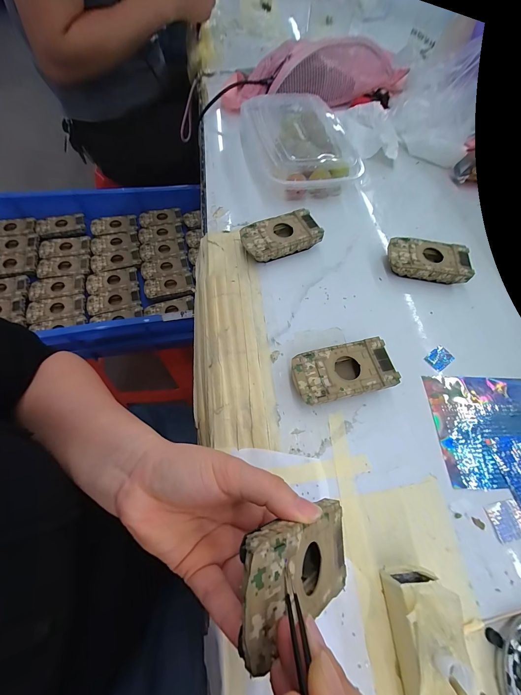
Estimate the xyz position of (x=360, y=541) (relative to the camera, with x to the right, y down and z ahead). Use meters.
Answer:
(0.080, 0.156, 0.227)

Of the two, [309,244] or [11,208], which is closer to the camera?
[309,244]

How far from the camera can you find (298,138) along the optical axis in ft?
1.336

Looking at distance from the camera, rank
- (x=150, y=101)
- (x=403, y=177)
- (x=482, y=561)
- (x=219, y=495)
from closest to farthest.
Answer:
(x=219, y=495), (x=482, y=561), (x=403, y=177), (x=150, y=101)

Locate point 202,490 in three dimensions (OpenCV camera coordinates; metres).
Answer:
(-0.034, 0.085, 0.167)

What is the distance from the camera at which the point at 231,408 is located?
260 mm

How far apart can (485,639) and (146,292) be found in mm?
623

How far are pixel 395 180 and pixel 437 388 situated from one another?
15.20 inches

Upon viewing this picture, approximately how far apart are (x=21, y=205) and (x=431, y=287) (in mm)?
793

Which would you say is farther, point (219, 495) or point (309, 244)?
point (309, 244)

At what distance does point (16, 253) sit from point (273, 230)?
1.827 ft

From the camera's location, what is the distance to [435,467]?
0.837 feet

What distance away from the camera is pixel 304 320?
1.046ft

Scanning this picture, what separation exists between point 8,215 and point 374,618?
878 mm

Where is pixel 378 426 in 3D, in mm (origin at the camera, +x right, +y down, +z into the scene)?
(114, 76, 271)

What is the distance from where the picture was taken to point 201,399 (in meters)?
0.274

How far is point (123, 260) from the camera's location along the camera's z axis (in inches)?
23.34

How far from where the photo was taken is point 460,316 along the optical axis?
1.110 ft

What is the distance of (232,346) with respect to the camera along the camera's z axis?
29.0 cm

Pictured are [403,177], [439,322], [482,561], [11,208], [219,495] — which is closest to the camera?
[219,495]

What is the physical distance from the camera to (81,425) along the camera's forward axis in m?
0.216

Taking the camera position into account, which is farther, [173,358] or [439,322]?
[173,358]

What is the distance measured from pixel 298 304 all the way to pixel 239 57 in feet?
2.288
